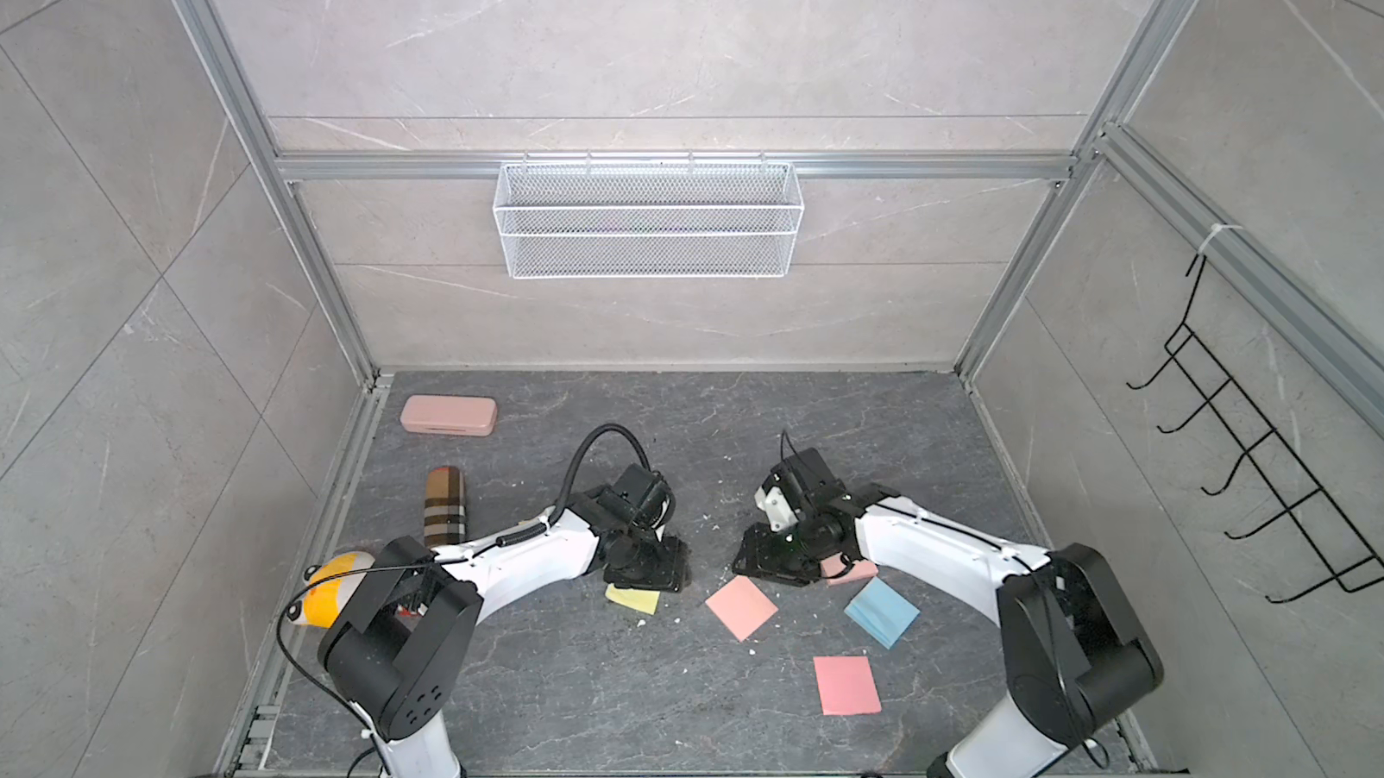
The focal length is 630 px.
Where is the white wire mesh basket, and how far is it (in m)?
(691, 228), 0.902 m
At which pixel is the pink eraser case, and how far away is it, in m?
(473, 416), 1.132 m
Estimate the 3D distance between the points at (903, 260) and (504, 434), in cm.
76.5
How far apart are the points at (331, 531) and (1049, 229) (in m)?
1.255
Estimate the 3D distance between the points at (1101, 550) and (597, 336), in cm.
89.2
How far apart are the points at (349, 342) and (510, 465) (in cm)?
40.1
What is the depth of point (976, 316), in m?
1.184
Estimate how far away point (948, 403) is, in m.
1.195
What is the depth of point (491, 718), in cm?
83.1
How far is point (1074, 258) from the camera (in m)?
0.985
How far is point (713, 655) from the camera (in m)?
0.880
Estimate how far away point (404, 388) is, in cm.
121.1
